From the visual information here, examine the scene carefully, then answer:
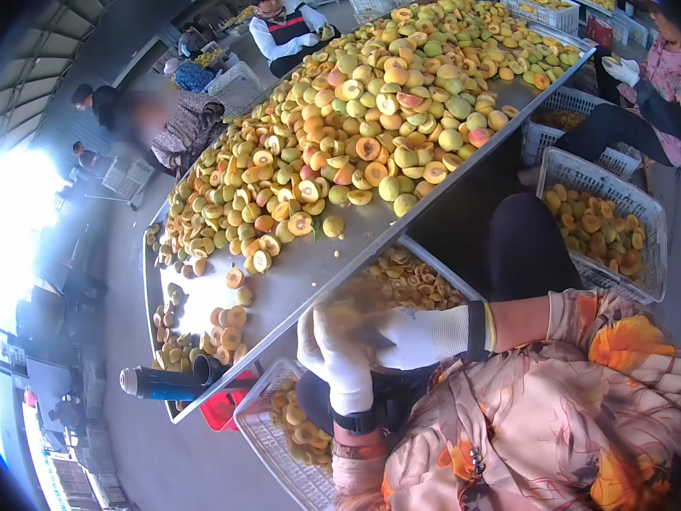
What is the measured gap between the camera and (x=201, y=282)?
859mm

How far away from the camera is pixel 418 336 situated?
28.2 cm

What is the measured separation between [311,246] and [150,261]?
3.320 ft

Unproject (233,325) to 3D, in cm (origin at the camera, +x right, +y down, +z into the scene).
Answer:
(-31.0, 19.8, 69.0)

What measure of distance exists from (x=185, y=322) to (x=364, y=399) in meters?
0.829

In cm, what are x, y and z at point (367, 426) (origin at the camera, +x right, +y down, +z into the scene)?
(3.3, 22.3, 28.9)

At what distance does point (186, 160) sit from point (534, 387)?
159.8cm

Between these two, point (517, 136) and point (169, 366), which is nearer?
point (169, 366)

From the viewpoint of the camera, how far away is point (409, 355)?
11.20 inches

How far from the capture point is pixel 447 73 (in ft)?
1.775

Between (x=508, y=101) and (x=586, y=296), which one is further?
(x=508, y=101)

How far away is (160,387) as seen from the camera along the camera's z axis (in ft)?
1.779

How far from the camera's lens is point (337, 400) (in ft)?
1.001

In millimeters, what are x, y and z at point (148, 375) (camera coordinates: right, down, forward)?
(-549, 328, 534)

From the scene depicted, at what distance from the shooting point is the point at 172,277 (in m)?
0.970

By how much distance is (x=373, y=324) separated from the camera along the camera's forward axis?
320 mm

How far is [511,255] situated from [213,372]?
0.792 m

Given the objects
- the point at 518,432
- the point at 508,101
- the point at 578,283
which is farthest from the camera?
the point at 508,101

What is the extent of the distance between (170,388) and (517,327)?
83.1 centimetres

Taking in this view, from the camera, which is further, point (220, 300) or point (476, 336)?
point (220, 300)

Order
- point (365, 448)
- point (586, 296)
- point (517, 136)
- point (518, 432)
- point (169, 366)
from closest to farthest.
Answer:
point (518, 432), point (586, 296), point (365, 448), point (169, 366), point (517, 136)

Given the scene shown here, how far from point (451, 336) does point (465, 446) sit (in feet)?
0.424

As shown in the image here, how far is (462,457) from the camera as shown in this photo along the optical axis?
179 mm
